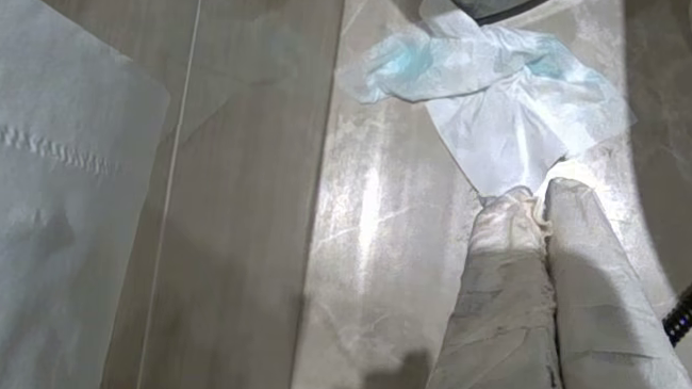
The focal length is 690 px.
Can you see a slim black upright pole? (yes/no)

No.

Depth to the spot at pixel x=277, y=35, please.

Approximately 524 millimeters.

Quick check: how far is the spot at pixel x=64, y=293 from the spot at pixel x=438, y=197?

Approximately 496 millimeters.

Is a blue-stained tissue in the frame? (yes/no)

Yes.

